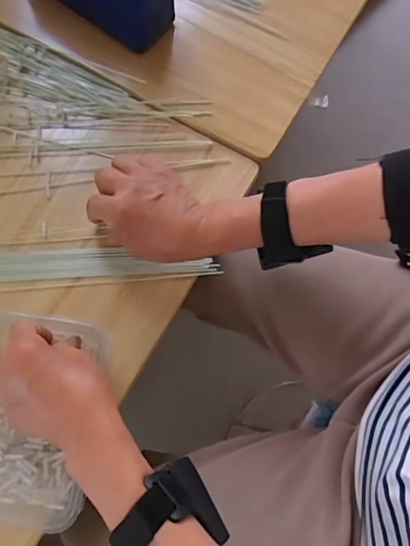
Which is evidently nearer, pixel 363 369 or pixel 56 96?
pixel 363 369

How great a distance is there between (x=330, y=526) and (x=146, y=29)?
1.839ft

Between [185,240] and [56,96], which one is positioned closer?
[185,240]

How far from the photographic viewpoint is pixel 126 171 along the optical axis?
43.8 cm

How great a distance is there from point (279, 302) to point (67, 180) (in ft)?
0.900

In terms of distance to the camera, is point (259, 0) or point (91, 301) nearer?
point (91, 301)

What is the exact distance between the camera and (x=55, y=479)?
15.50 inches

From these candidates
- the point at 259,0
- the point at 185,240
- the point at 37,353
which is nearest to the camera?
the point at 37,353

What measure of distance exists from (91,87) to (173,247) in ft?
0.850

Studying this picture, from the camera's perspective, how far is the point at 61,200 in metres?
0.497

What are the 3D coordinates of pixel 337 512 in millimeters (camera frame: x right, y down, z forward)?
(114, 208, 386)

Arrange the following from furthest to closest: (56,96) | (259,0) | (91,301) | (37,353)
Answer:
(259,0)
(56,96)
(91,301)
(37,353)

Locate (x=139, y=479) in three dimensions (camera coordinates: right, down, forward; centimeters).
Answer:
(-4.5, 14.1, 29.6)

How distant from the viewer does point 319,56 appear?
0.573m

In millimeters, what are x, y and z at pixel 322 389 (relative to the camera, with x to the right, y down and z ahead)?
(128, 130, 498)

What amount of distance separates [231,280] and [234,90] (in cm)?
22.7

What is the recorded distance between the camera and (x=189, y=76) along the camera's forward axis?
21.65 inches

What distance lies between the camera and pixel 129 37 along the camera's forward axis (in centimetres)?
56.2

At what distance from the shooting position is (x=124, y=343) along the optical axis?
43.8 cm

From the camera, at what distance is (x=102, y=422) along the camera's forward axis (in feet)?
1.048

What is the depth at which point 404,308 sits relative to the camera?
0.451 m

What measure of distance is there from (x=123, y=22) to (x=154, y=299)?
33.5 cm

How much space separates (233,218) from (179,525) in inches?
9.37
